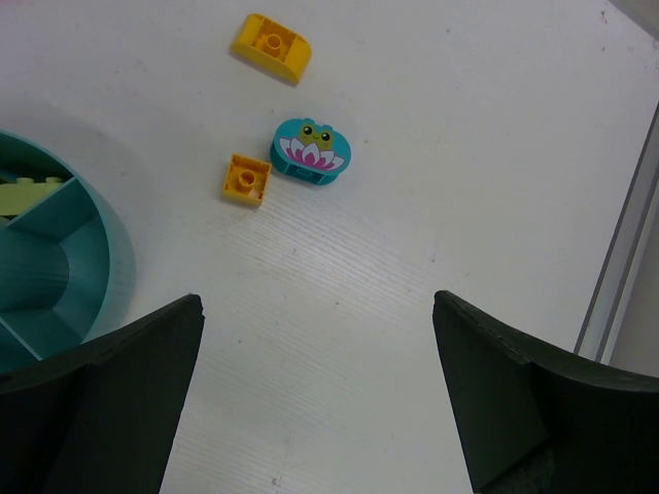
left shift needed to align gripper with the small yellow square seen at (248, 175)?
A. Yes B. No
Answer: A.
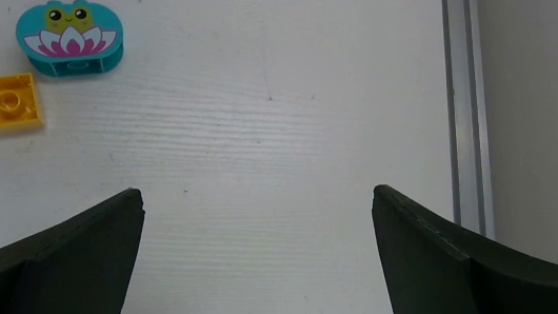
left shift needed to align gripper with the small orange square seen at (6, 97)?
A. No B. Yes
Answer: B.
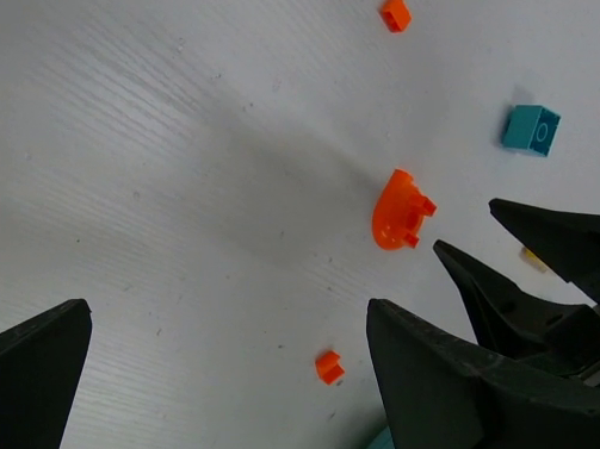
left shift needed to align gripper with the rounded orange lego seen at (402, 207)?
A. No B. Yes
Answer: A.
